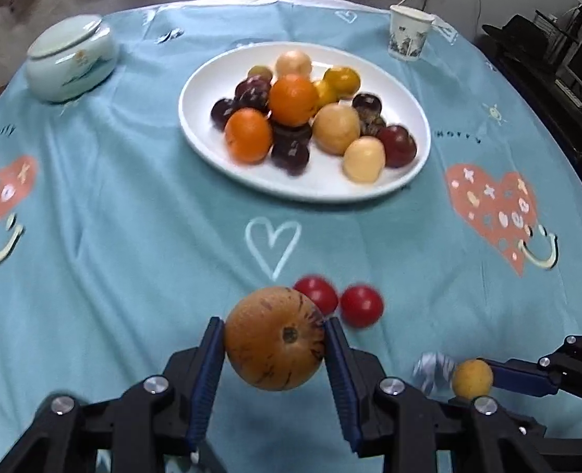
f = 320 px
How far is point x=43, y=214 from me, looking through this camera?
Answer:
227 millimetres
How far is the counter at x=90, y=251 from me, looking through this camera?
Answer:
220 millimetres
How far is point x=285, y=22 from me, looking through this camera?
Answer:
442 millimetres
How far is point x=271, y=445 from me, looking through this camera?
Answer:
174 millimetres
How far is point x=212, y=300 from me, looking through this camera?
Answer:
218 millimetres
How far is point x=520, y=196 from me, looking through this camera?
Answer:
318 millimetres
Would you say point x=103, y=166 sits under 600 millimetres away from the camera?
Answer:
yep
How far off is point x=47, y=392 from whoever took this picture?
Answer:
159 millimetres
